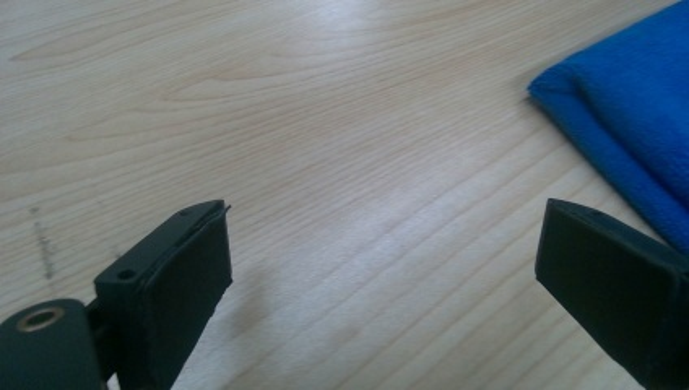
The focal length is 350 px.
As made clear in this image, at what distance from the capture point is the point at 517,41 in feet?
0.611

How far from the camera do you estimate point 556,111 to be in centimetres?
15.4

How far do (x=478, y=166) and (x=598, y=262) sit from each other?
0.262 ft

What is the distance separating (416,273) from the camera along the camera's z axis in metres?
0.127

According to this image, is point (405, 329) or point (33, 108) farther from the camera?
point (33, 108)

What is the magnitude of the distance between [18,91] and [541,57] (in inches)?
9.66

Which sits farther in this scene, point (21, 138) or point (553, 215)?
point (21, 138)

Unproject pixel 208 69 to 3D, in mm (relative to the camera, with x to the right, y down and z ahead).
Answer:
(-63, -58, 163)

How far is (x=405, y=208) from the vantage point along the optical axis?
0.453 ft

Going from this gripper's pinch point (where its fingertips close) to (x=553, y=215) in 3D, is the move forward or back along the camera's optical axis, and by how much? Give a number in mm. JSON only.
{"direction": "back", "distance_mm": 27}

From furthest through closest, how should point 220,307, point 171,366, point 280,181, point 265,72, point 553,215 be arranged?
point 265,72, point 280,181, point 220,307, point 553,215, point 171,366

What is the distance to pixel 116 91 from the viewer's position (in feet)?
0.503

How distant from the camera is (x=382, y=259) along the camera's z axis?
0.129m

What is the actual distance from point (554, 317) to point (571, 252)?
5.6 cm

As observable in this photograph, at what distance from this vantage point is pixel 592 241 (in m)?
0.075

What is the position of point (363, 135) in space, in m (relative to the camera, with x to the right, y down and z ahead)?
(0.008, -0.026, 0.152)

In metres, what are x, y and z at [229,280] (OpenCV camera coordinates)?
(-0.030, 0.022, 0.091)

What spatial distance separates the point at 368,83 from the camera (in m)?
0.166

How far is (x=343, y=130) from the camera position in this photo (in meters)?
0.153

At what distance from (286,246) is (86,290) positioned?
0.221ft

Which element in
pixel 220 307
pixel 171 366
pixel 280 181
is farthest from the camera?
pixel 280 181

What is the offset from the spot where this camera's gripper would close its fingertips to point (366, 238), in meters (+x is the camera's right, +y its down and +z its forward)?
(-0.002, 0.009, 0.018)

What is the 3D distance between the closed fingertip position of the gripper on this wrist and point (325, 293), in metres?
0.032

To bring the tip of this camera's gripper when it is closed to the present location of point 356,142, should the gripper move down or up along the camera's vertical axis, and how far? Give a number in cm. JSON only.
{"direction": "up", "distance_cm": 3.0}

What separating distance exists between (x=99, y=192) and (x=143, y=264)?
0.091 m

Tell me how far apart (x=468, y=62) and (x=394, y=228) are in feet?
0.327
